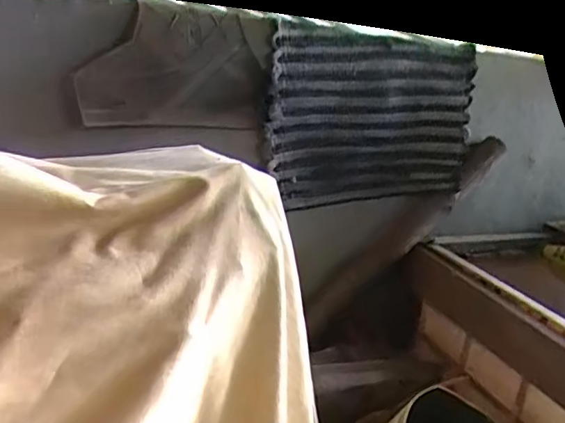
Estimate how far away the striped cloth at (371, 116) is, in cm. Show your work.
Edges: (264, 119), (469, 118)
Real span ≈ 33.8 cm
Apparent span = √((469 - 264)² + (119 - 118)²) = 205 px
Focal length ≈ 550 px
Depth = focal length × real span / apparent span = 550 × 33.8 / 205 = 90.7 cm
